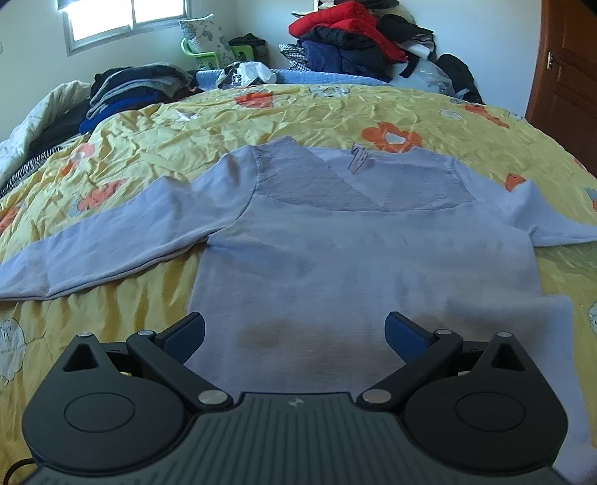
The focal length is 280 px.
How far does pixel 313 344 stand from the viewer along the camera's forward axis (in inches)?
6.36

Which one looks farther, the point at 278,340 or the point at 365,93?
the point at 365,93

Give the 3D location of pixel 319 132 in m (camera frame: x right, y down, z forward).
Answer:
(0.036, -0.171, 0.390)

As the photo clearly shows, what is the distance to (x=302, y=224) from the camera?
9.37 inches

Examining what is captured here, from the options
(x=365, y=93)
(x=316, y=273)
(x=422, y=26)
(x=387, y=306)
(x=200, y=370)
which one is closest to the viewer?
(x=200, y=370)

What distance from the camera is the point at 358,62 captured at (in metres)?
1.215

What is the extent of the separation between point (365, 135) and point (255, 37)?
2470 millimetres

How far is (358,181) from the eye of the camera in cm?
28.8

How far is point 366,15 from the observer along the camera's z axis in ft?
3.602

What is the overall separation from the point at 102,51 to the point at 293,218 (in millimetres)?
2134

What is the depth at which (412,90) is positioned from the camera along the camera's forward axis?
0.624 m

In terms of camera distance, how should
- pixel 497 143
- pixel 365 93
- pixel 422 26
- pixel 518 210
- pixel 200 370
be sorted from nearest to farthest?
pixel 200 370
pixel 518 210
pixel 497 143
pixel 365 93
pixel 422 26

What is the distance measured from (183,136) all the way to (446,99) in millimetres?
663

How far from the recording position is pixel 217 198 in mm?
269

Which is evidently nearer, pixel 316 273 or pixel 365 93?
pixel 316 273

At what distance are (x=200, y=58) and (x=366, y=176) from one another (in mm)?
1996

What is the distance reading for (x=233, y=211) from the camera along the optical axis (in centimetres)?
25.4

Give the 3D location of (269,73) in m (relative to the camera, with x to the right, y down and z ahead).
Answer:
(-0.077, -0.520, 0.714)

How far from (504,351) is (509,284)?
152 mm

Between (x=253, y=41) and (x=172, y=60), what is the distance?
0.731 meters

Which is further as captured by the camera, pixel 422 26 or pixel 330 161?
pixel 422 26

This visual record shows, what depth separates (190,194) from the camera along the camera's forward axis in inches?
10.48

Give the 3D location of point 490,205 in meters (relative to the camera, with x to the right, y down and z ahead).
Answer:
(0.220, -0.048, 0.257)
